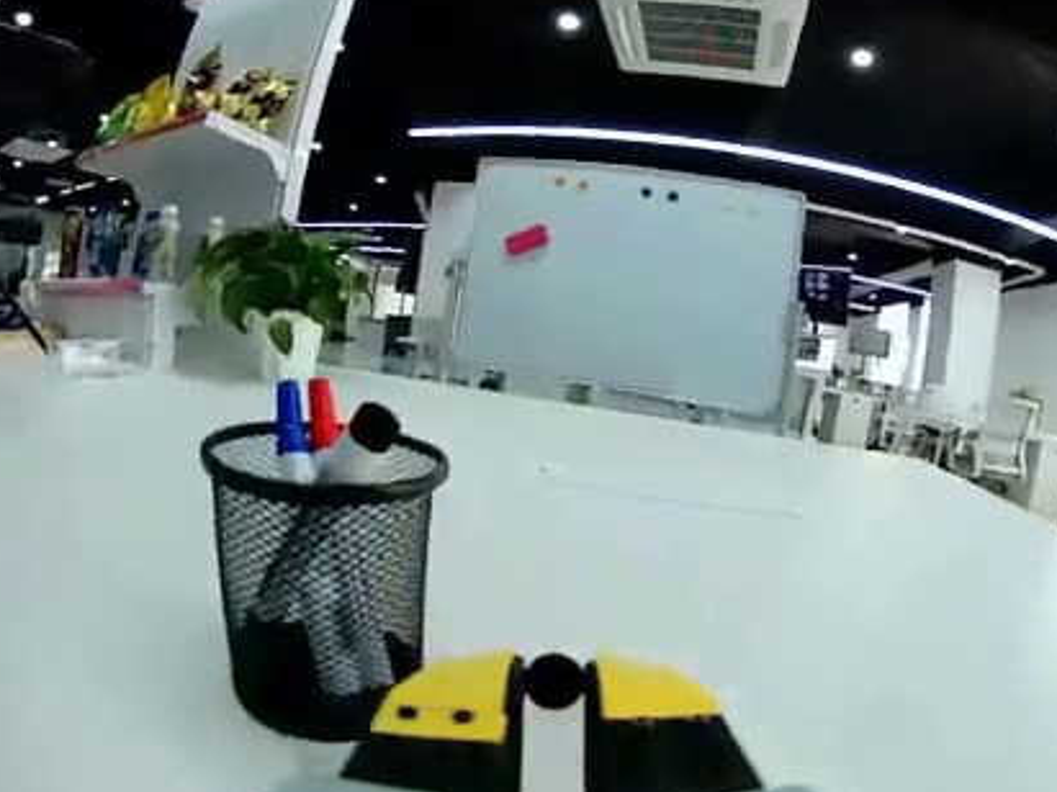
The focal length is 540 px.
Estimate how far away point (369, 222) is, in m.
5.160
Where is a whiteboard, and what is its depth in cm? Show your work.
Pixel: (657, 291)
Edge pixels: (468, 258), (797, 306)
Apparent span = √((797 − 468)² + (306 − 258)²) = 332 px
Real span ≈ 87.9 cm
Depth = focal length × real span / apparent span = 540 × 87.9 / 332 = 143.0 cm
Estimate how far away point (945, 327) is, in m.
5.195
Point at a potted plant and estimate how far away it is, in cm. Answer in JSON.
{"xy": [281, 281], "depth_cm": 83.3}
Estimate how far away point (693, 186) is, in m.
1.300
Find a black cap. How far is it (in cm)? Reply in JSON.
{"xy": [371, 428], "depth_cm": 13.8}
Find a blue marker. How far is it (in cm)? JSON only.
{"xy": [291, 415], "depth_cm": 19.2}
